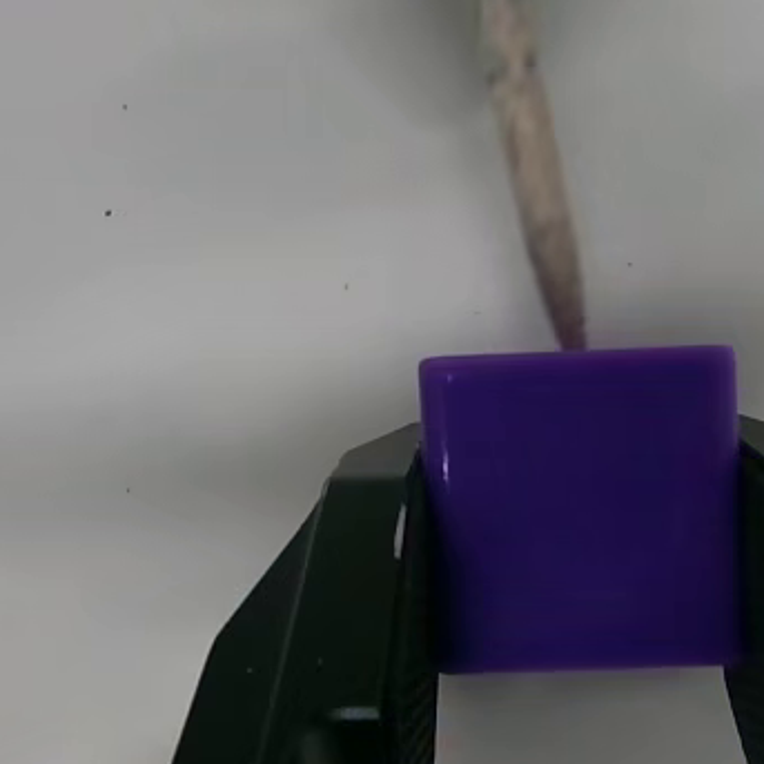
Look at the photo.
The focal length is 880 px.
would the purple cube be more than 7 centimetres across
Return a boolean.

false

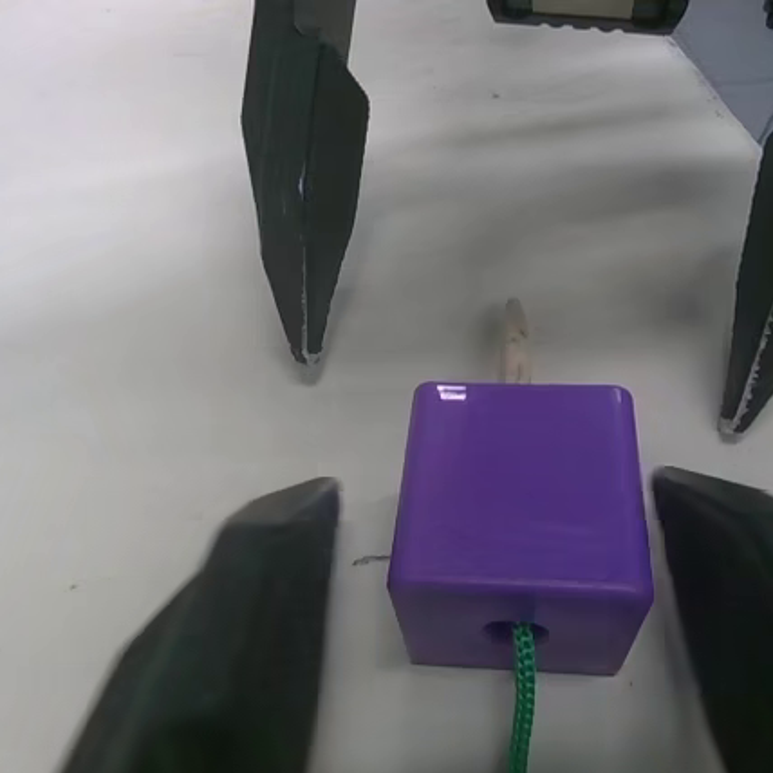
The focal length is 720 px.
would the purple block be more than 5 centimetres across
Return a boolean.

false

